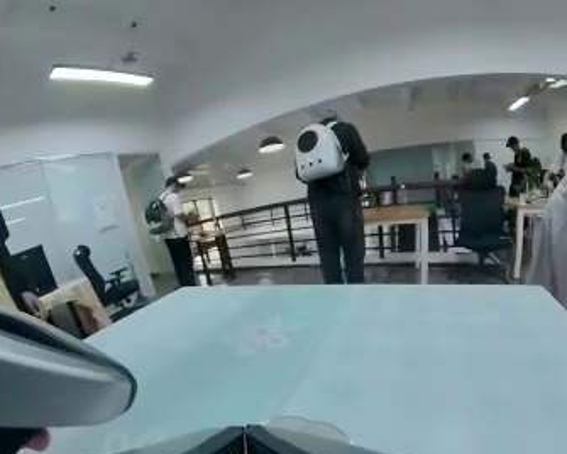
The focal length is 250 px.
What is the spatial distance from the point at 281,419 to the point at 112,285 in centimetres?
320.9

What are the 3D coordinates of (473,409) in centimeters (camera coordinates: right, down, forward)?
(23.9, 19.9, 22.4)

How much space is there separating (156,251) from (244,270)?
59.72 inches

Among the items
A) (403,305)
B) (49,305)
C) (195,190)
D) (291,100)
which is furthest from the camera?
(195,190)

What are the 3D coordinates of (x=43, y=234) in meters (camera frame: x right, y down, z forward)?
(-2.693, -0.086, 2.236)

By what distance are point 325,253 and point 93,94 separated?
3669mm

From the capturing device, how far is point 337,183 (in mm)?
1781

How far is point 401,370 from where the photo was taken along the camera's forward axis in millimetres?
323

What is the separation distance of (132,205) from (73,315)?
2223 mm

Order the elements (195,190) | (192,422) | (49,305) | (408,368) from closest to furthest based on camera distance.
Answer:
(192,422), (408,368), (49,305), (195,190)

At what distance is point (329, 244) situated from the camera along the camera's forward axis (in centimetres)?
188.1

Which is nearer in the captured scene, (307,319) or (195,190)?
(307,319)

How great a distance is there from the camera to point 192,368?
0.40m

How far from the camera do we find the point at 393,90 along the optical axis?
293.6cm

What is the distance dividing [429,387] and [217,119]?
153.01 inches

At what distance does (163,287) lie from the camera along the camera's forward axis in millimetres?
3575

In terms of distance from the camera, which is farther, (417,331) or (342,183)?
(342,183)

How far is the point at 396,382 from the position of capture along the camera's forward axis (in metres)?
0.30

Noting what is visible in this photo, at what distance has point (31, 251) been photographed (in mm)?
1641

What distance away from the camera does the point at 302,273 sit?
319.6cm

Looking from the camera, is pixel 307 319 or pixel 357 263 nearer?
pixel 307 319

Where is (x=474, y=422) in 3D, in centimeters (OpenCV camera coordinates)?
(22.9, 20.2, 20.4)

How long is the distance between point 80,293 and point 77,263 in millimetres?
564
